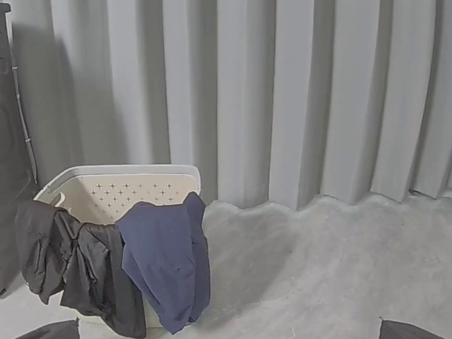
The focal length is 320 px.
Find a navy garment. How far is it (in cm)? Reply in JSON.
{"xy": [166, 251], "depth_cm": 58.7}
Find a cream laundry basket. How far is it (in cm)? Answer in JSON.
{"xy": [96, 194], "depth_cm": 86.9}
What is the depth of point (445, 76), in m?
1.105
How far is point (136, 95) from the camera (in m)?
1.099
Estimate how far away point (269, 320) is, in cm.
77.8
